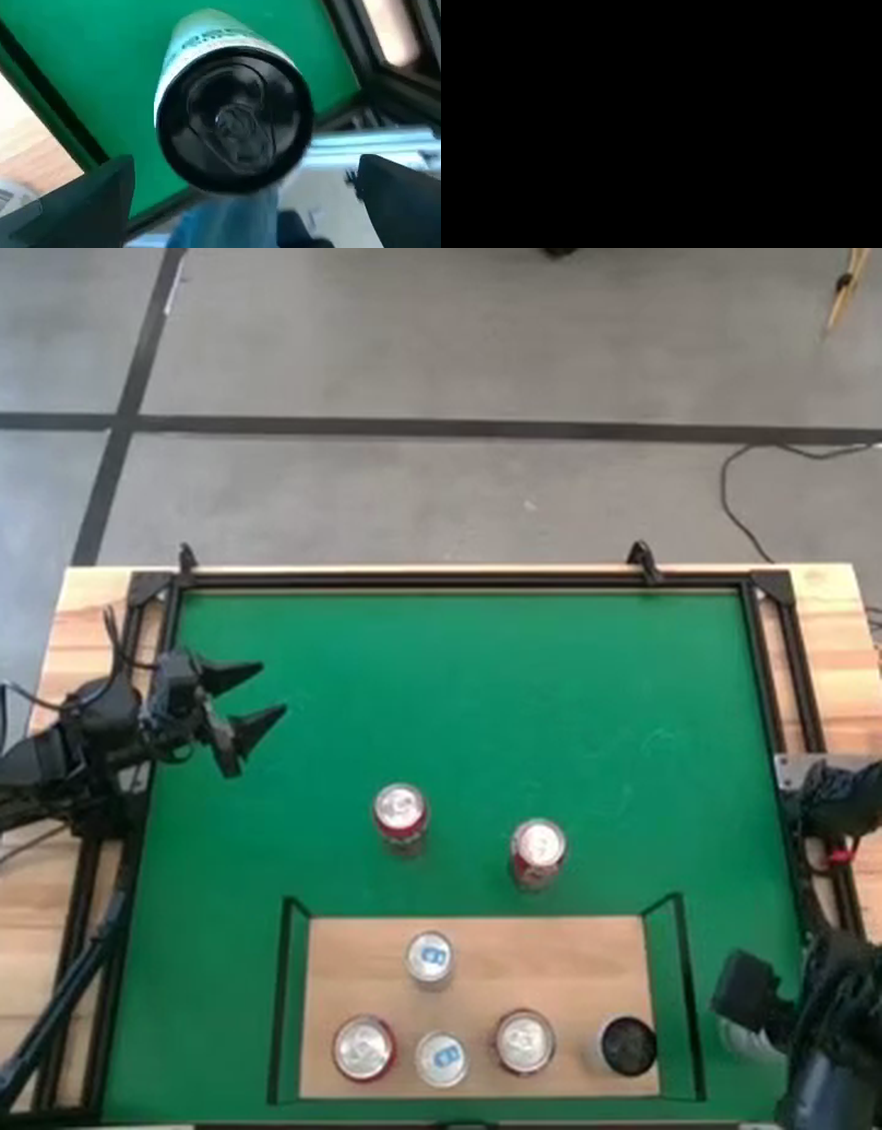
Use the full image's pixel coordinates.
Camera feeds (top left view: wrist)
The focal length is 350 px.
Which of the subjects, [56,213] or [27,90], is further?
[27,90]

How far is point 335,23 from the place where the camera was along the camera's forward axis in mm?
259

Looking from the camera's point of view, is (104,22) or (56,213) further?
(104,22)

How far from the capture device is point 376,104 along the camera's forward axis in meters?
0.270

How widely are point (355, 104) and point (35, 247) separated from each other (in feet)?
0.866

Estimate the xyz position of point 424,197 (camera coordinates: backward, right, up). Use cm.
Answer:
(-8.8, 5.1, -1.8)

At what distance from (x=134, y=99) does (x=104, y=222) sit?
189 mm

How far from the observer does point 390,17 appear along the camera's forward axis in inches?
10.53

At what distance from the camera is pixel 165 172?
283mm

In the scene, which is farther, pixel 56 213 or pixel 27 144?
pixel 27 144

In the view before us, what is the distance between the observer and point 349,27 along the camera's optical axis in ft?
0.846

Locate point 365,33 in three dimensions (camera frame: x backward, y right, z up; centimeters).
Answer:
(-26.2, 10.9, 6.8)

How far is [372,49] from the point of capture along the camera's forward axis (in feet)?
0.873

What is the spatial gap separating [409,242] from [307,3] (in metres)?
0.199

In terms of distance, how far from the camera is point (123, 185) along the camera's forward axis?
0.087 m

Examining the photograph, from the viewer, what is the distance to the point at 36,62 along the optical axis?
242mm

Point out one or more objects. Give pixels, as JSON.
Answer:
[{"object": "aluminium rail", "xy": [387, 149]}]
